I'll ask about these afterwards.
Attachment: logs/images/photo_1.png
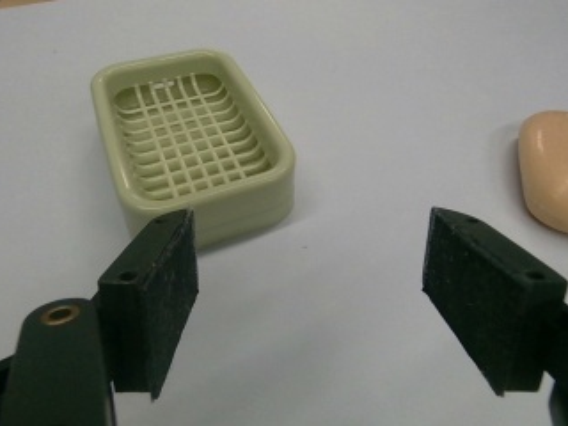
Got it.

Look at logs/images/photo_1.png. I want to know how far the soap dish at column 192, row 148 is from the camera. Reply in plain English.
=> The depth is 205 mm.
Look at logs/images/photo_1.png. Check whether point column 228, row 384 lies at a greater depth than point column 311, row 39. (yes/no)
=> No
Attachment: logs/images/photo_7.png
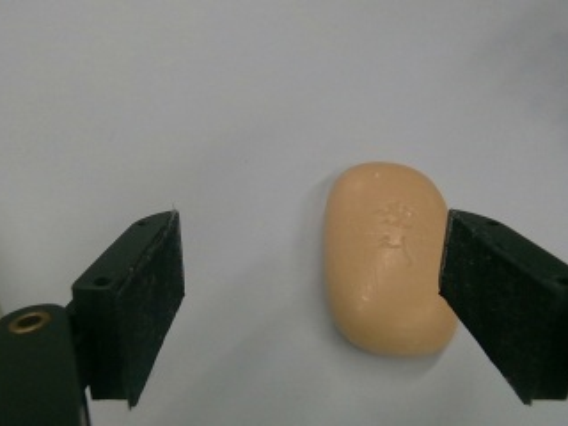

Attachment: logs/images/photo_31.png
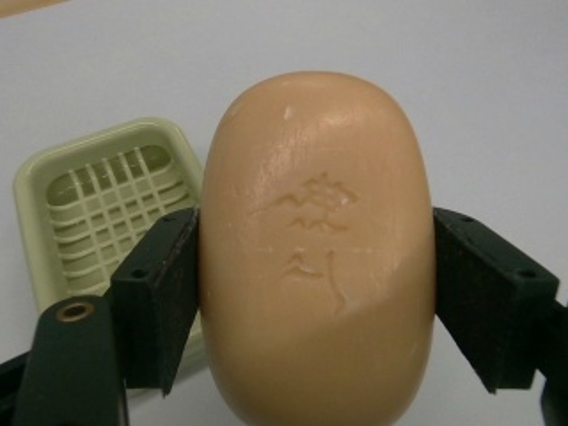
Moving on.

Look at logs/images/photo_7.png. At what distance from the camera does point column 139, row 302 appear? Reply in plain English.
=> Around 73 mm.
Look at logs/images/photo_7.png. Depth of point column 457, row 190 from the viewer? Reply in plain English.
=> 206 mm, roughly.
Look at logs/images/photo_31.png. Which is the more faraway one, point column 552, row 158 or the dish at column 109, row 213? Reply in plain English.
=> Point column 552, row 158 is further away.
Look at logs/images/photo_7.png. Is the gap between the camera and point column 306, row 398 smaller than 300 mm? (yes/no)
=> Yes
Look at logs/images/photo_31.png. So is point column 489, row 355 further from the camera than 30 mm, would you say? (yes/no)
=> Yes
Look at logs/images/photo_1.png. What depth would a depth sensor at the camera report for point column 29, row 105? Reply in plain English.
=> The depth is 245 mm.
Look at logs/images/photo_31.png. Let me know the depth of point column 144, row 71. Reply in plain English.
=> About 267 mm.
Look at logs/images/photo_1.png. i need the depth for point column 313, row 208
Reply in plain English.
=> 207 mm from the camera.
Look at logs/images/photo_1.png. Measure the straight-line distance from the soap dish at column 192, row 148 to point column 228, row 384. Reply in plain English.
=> approx 119 mm
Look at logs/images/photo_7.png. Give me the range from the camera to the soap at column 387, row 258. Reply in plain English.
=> Maybe 155 mm.
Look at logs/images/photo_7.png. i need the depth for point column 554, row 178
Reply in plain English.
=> About 213 mm.
